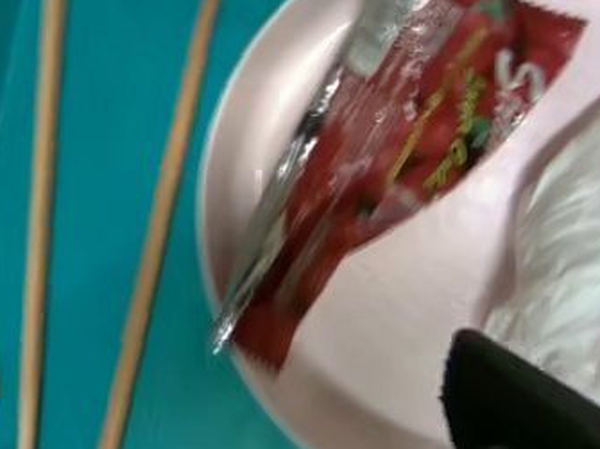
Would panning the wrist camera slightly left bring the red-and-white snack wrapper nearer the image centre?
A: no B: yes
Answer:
A
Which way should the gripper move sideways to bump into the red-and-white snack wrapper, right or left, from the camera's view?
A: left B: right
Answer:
B
